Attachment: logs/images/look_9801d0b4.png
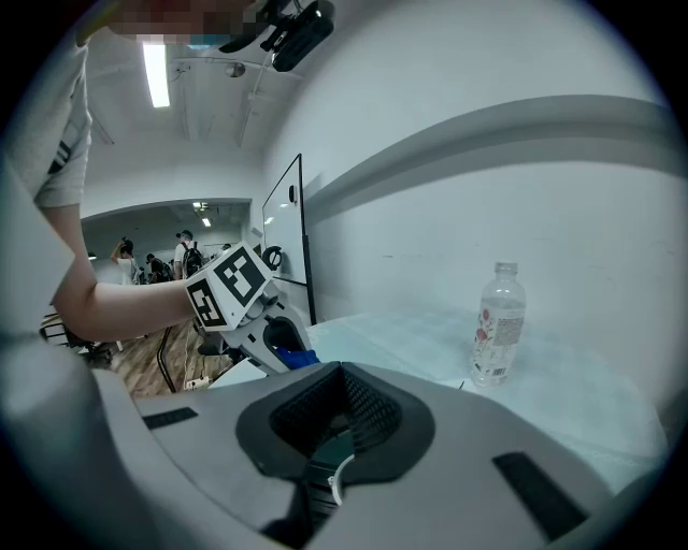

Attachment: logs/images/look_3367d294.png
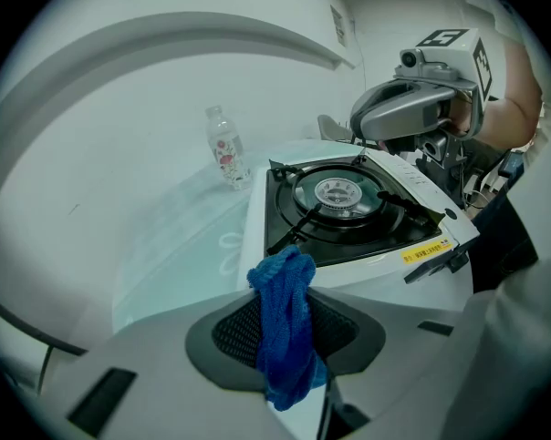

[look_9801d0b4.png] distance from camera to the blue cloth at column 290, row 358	21.0 centimeters
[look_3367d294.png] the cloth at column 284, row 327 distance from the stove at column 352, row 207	15.2 centimeters
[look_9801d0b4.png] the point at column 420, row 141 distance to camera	52.3 centimeters
